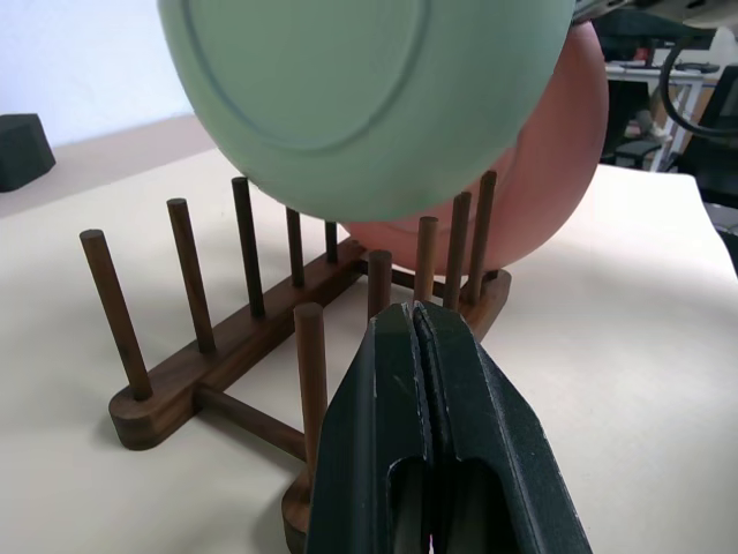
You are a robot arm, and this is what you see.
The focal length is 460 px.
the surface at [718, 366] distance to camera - 0.252 m
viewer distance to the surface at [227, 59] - 0.186 m
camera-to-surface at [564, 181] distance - 0.224 m
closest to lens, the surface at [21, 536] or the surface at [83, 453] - The surface at [21, 536]
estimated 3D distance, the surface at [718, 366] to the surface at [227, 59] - 0.297 m
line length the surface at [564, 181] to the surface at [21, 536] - 0.267 m
